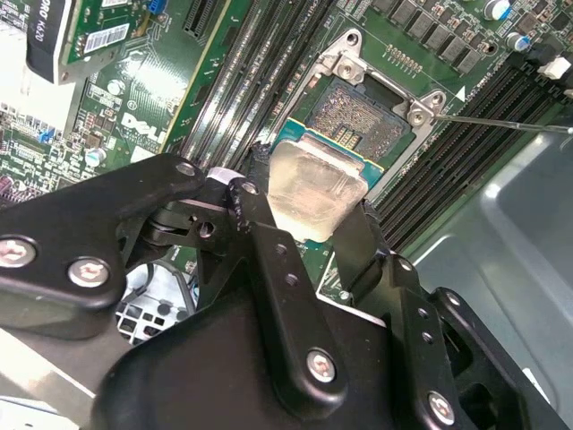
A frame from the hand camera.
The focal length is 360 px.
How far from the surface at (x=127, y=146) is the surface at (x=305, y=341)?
Estimated: 18.1 cm.
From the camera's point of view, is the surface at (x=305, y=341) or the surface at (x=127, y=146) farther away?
It would be the surface at (x=127, y=146).
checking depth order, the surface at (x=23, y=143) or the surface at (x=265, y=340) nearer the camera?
That would be the surface at (x=265, y=340).
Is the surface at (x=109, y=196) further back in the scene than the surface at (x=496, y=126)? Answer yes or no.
No
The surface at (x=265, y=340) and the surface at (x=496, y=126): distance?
I get 18.6 cm.
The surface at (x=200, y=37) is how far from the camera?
That's 17.0 cm.
